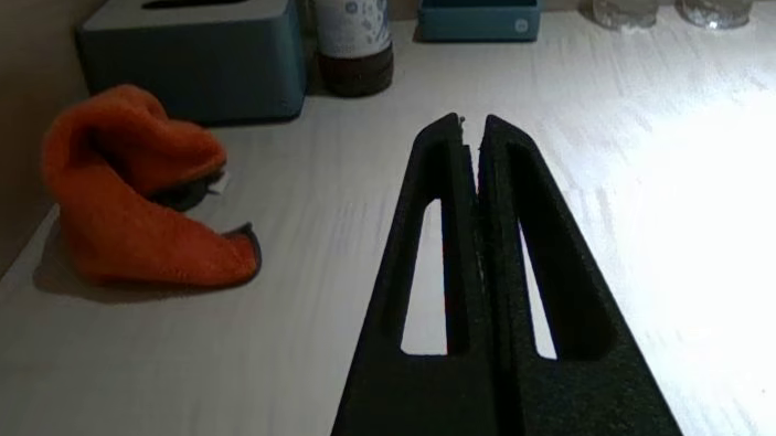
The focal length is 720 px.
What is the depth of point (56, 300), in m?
0.419
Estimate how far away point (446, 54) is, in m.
0.680
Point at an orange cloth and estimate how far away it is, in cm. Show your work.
Location: (135, 208)
Edges: (104, 90), (177, 289)
Size in pixels = sqrt((177 - 104)^2 + (289 - 90)^2) = 212 px
True size ≈ 12.7 cm
Distance from the camera = focal length * true size / size in pixels = 720 * 12.7 / 212 = 43.1 cm
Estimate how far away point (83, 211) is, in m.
0.405
